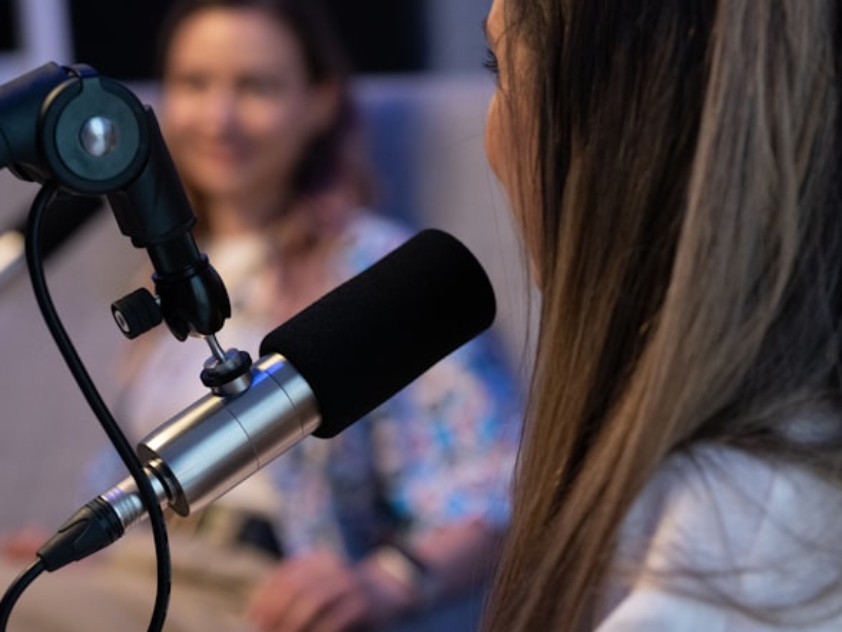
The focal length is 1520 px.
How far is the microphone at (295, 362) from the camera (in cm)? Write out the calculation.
Edges: (39, 560), (480, 266)
Physical size parallel to the image plane ≈ 22.4 cm
Size in pixels = √((480 - 39)² + (560 - 266)²) = 530 px
Distance = focal length · physical size / size in pixels = 1520 · 22.4 / 530 = 64.2 cm
